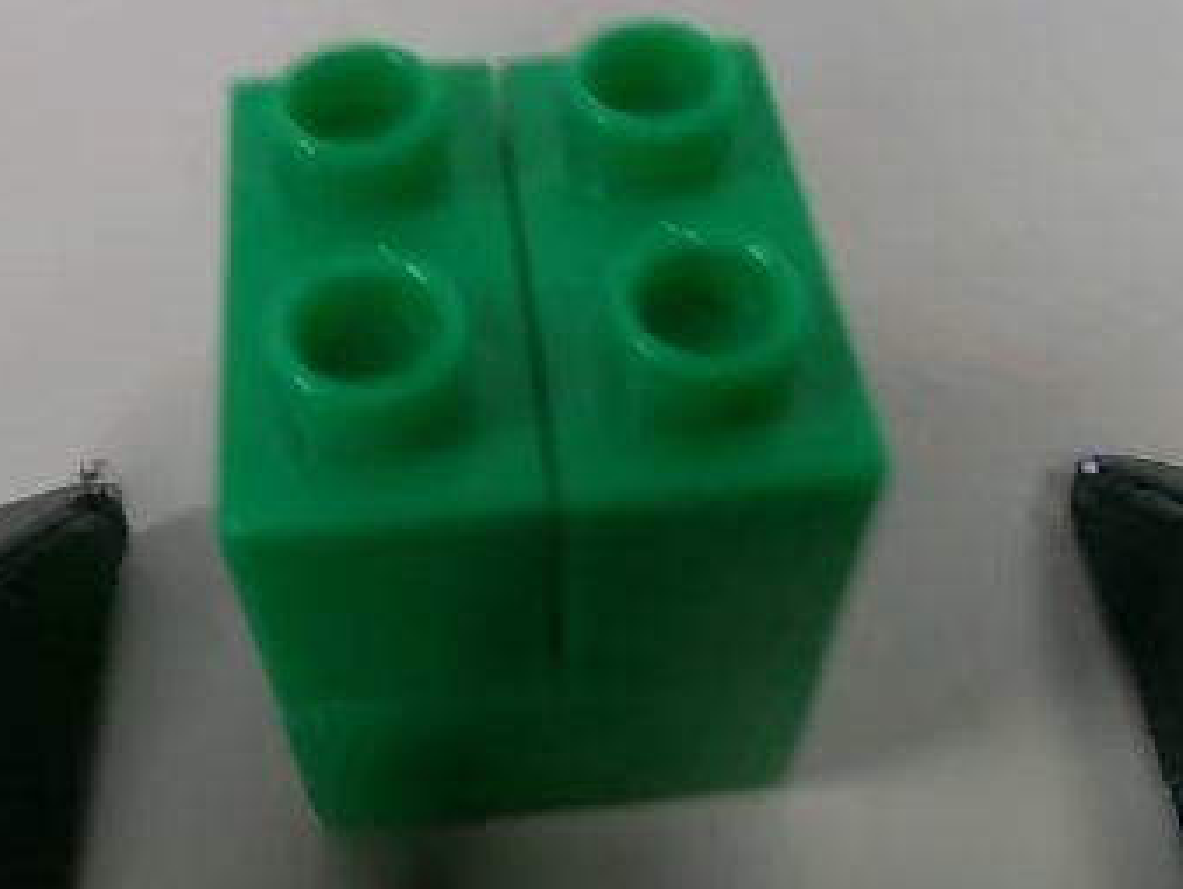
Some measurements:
[INFO] the green cube at 390,512 width, estimated (millimeters): 16
[INFO] the green cube at 390,512 size along longest axis (millimeters): 37
